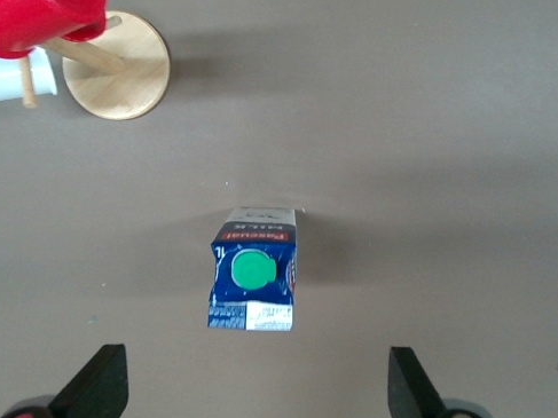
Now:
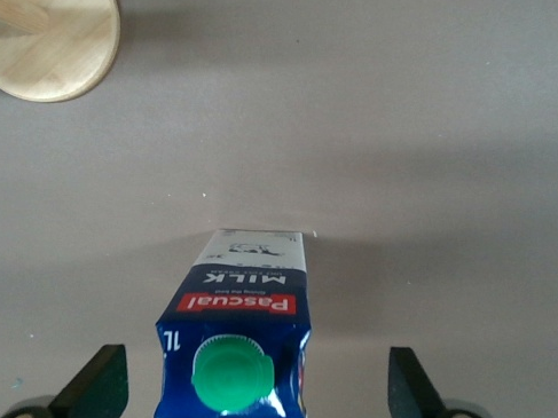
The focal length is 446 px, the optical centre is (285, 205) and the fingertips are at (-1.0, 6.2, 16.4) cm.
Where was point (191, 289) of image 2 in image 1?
[227, 230]
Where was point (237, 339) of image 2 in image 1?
[256, 252]
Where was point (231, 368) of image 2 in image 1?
[253, 266]
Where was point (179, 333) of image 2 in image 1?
[224, 248]
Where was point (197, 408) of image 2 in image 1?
[234, 288]
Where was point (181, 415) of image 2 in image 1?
[225, 292]
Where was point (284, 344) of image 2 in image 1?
[282, 256]
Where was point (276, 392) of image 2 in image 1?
[277, 280]
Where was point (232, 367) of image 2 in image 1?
[253, 265]
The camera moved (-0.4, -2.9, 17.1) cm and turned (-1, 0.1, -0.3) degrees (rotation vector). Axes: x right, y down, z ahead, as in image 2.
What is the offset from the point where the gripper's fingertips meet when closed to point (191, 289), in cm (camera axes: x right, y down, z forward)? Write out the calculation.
In image 1: (227, 230)
Lens distortion: small
Without the rotation = (227, 230) rotated by (1, -0.1, 0.3) degrees = (226, 222)
Shift in y = 222 − 289 = -67 px
Pixels from centre = 222 − 205 = 17 px
Depth = (focal length × move down − pixels from centre × move ahead) ÷ shift = (446 × (-2.9) − 17 × 17.1) ÷ (-67) = (-1293.4 − 290.7) ÷ (-67) = -1584.1 ÷ (-67) = 23.6 cm
Right of the camera = (x − centre x) × depth ÷ focal length = (191 − 285) × 23.6 ÷ 446 = -5.0 cm
Down from the camera = (y − centre y) × depth ÷ focal length = (289 − 205) × 23.6 ÷ 446 = 4.4 cm
From the fingertips = (right, down, depth) − fingertips = (-5.0, 4.4, 23.6) − (-1.0, 6.2, 16.4) = (-4.0, -1.8, 7.2) cm
If I closed now, would that point be between the fingertips? no
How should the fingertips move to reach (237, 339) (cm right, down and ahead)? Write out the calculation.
In image 1: (256, 252)
Lens distortion: small
Without the rotation = (256, 252) rotated by (1, -0.1, 0.3) degrees = (255, 244)
Shift in y = 244 − 339 = -95 px
Pixels from centre = 244 − 205 = 39 px
Depth = (focal length × move down − pixels from centre × move ahead) ÷ shift = (446 × (-2.9) − 39 × 17.1) ÷ (-95) = (-1293.4 − 666.9) ÷ (-95) = -1960.3 ÷ (-95) = 20.6 cm
Right of the camera = (x − centre x) × depth ÷ focal length = (237 − 285) × 20.6 ÷ 446 = -2.2 cm
Down from the camera = (y − centre y) × depth ÷ focal length = (339 − 205) × 20.6 ÷ 446 = 6.2 cm
From the fingertips = (right, down, depth) − fingertips = (-2.2, 6.2, 20.6) − (-1.0, 6.2, 16.4) = (-1.2, 0.0, 4.2) cm
If I closed now, would that point be between the fingertips? no
